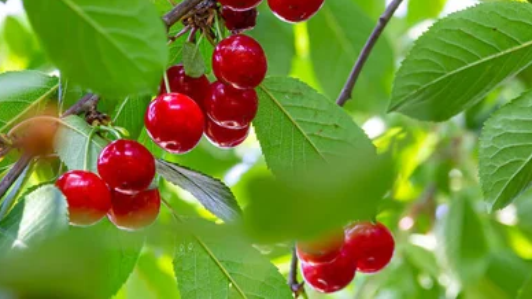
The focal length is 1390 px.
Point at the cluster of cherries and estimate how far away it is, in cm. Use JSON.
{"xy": [346, 255], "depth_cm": 50.6}
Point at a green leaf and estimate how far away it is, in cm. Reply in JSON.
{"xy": [470, 56], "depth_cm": 47.1}
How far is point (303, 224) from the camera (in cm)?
25.8
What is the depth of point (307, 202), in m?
0.257
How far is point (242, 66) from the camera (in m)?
0.430
